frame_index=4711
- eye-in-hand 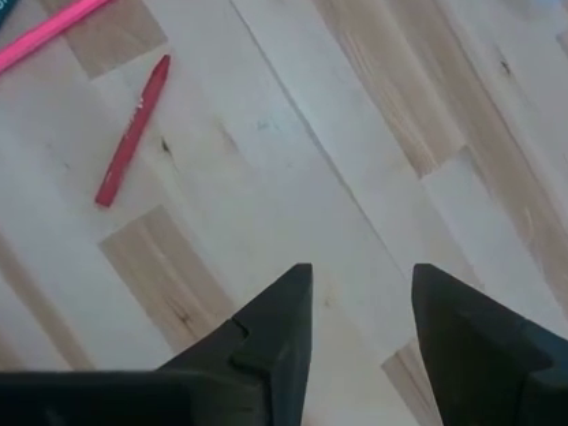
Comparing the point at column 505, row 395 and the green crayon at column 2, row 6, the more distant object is the green crayon at column 2, row 6.
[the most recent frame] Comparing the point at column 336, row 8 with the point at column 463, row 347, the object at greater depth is the point at column 336, row 8.
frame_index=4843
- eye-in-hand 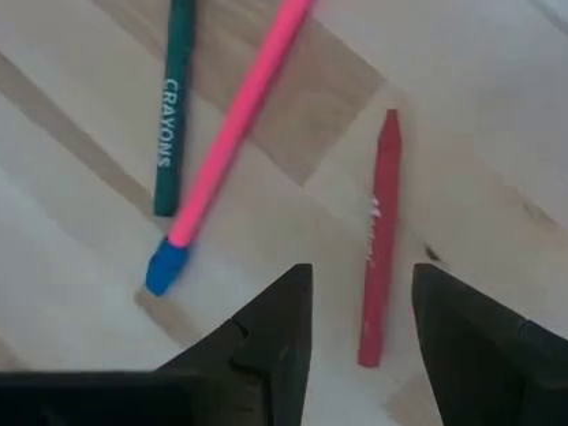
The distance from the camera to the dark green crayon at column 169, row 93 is 0.160 m.
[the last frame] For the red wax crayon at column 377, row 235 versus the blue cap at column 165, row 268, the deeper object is the blue cap.
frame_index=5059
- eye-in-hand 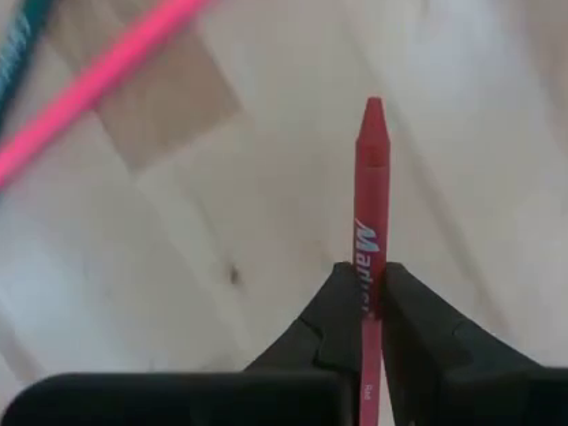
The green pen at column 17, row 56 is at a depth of 0.152 m.
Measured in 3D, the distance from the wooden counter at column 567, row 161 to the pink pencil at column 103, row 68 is 0.157 m.
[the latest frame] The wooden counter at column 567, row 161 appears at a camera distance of 0.139 m.
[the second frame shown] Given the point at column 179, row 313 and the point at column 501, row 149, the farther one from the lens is the point at column 179, row 313.
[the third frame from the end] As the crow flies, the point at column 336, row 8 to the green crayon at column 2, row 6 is 0.179 m.
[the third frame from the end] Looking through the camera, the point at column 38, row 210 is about 0.234 m away.
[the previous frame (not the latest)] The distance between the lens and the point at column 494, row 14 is 0.124 m.
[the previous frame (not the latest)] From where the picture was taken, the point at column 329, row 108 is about 0.147 m away.
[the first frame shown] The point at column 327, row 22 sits 0.269 m from the camera.
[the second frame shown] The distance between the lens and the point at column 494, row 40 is 0.125 m.
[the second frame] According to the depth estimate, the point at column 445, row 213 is 0.140 m from the camera.
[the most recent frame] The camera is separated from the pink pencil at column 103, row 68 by 0.150 m.
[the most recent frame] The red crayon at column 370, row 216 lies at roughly 0.095 m from the camera.
